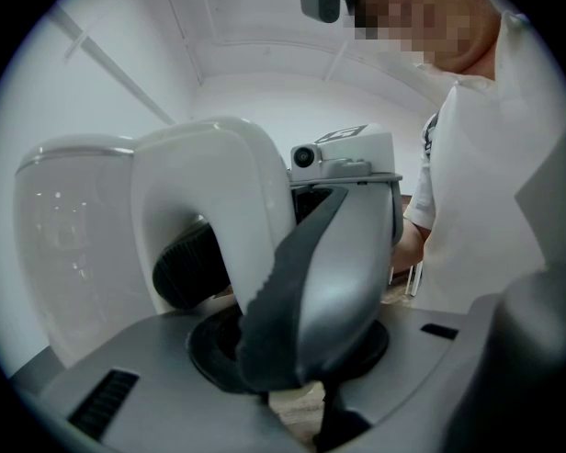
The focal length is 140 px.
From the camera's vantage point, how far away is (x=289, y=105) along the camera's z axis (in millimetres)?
1317

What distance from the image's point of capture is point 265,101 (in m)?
1.277

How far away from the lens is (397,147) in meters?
1.504

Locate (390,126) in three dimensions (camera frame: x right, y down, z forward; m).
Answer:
(1.632, -1.528, 1.503)

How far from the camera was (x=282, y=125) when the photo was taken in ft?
4.371

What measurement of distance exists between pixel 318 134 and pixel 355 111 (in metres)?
0.760

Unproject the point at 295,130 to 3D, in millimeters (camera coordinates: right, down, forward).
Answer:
(136, -1069, 1358)

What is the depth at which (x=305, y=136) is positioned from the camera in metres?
1.378

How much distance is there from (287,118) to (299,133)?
239 mm

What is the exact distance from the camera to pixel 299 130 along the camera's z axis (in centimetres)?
136.3

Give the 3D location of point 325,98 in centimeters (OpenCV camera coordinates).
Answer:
(54.9, -165.7, 135.9)

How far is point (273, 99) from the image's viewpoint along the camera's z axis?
1.286m

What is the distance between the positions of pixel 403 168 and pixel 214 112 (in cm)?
258.2

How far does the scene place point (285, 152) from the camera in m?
1.368

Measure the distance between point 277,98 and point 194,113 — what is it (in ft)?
3.258

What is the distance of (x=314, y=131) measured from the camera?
1.386 m
